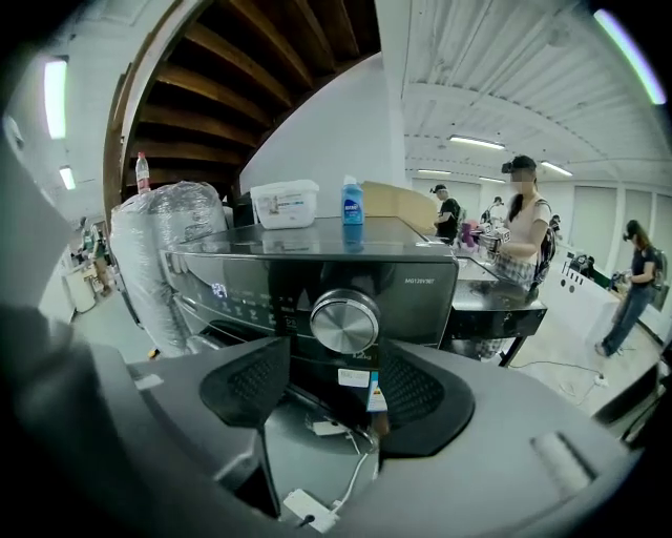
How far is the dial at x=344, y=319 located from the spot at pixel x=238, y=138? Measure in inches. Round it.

about 73 inches

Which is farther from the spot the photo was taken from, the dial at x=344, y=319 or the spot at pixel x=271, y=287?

the spot at pixel x=271, y=287

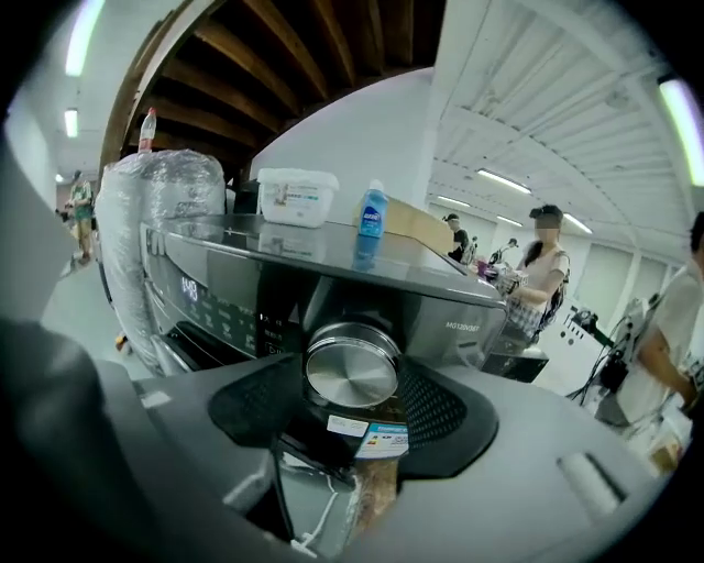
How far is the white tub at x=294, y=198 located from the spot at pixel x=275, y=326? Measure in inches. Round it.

about 10 inches

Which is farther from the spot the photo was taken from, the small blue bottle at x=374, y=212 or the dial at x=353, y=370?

the small blue bottle

